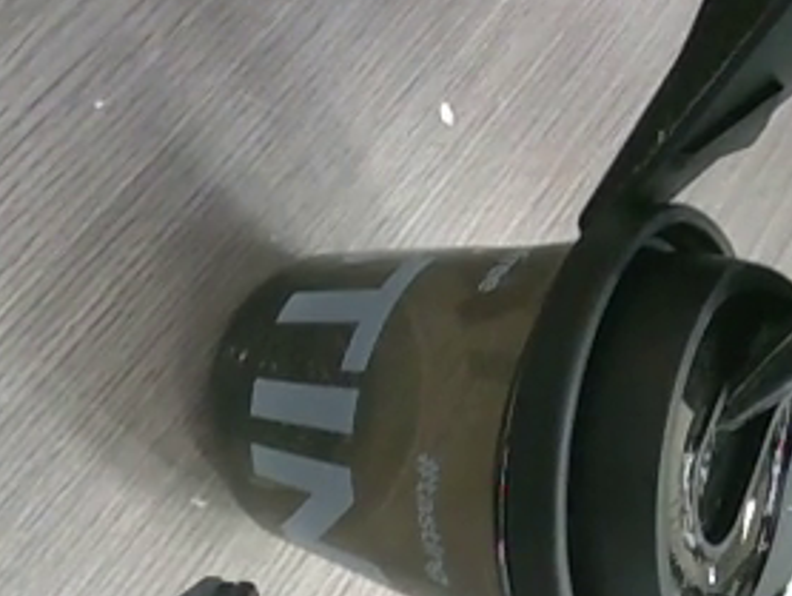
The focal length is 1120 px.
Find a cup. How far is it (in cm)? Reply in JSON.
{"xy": [403, 463], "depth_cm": 19.2}
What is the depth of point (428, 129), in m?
0.28
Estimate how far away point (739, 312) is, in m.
0.19
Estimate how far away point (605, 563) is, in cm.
17.6
